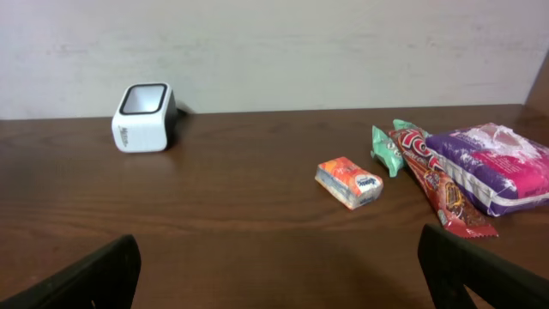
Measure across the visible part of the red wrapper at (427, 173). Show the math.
Physical size: about 16.2 cm
Endpoints: (394, 131), (475, 236)
Size in the image = sqrt((475 - 394)^2 + (236 - 131)^2) = 133 px
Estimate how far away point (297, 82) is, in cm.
58.8
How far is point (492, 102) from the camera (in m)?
0.614
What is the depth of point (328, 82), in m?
0.589
